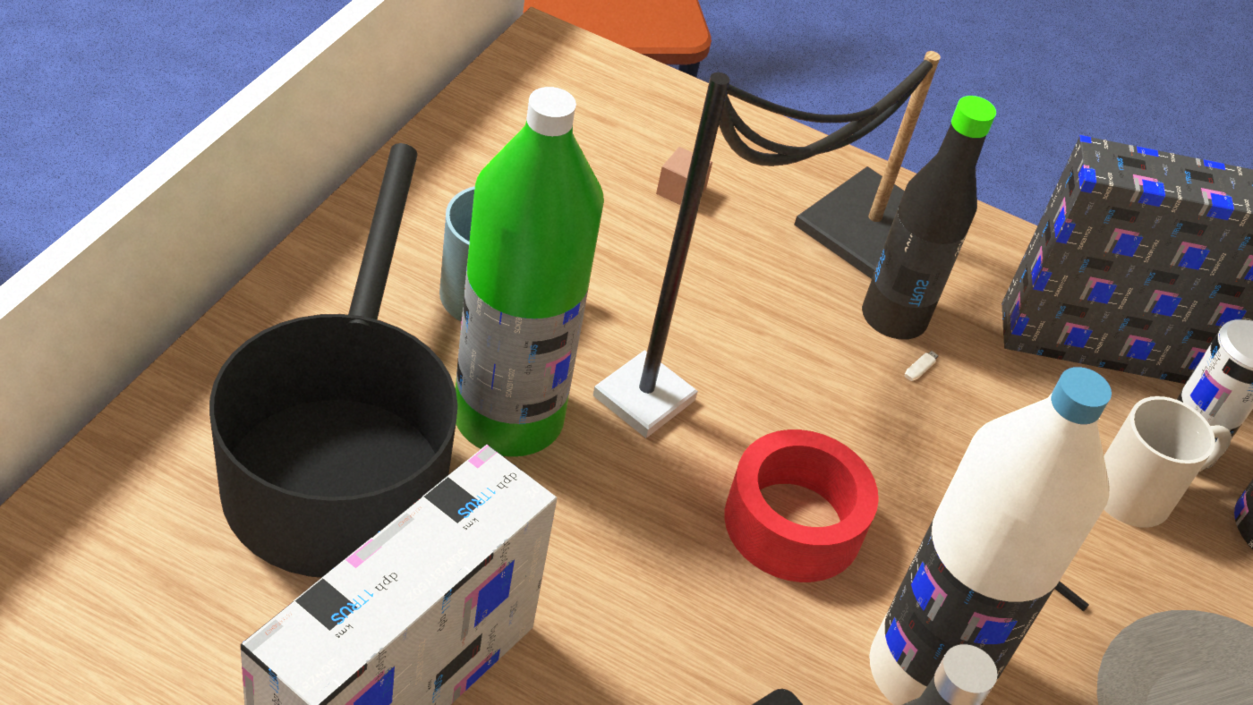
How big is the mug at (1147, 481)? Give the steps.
Physical size: about 10.5 cm
Edges: (1123, 522), (1192, 408)
Size in the image = sqrt((1192 - 1123)^2 + (522 - 408)^2) = 133 px
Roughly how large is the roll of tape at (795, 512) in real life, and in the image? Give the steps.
Physical size: about 11.8 cm
Edges: (768, 574), (830, 436)
Size in the image = sqrt((830 - 768)^2 + (574 - 436)^2) = 151 px
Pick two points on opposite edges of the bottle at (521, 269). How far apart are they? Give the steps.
Physical size: about 8.5 cm
Edges: (468, 260), (589, 282)
Size in the image = sqrt((589 - 468)^2 + (282 - 260)^2) = 123 px
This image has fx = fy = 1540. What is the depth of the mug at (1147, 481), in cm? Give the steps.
Depth = focal length * physical size / size in the image = 1540 * 10.5 / 133 = 121.6 cm
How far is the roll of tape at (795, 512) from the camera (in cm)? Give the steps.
Depth = focal length * physical size / size in the image = 1540 * 11.8 / 151 = 120.3 cm
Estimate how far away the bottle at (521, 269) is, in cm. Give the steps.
Depth = focal length * physical size / size in the image = 1540 * 8.5 / 123 = 106.4 cm
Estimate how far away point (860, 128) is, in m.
1.237
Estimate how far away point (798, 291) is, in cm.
135.2
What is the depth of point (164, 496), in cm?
111.1
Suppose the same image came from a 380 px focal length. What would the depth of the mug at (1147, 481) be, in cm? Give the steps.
Depth = focal length * physical size / size in the image = 380 * 10.5 / 133 = 30.0 cm
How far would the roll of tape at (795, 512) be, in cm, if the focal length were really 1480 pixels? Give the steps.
Depth = focal length * physical size / size in the image = 1480 * 11.8 / 151 = 115.7 cm
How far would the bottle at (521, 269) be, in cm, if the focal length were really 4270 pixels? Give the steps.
Depth = focal length * physical size / size in the image = 4270 * 8.5 / 123 = 295.1 cm
